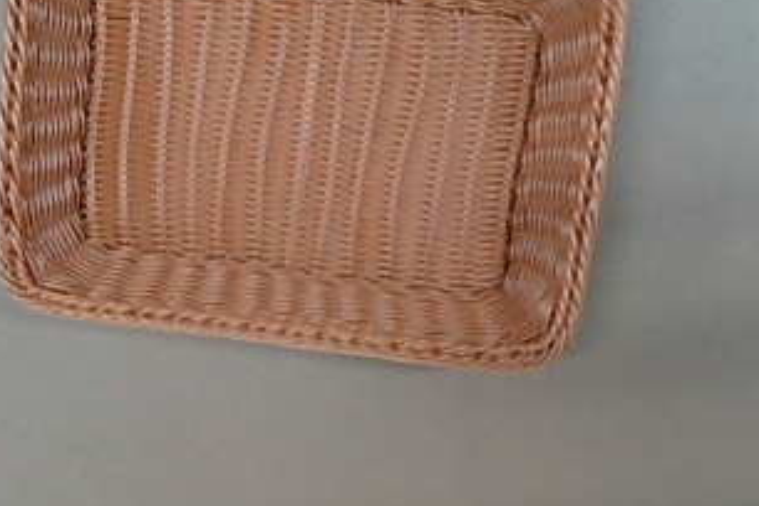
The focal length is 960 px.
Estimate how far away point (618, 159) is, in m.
0.61
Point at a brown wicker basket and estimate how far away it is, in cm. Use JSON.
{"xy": [301, 125], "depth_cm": 59.9}
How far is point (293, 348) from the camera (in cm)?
63.3
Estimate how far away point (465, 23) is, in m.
0.59
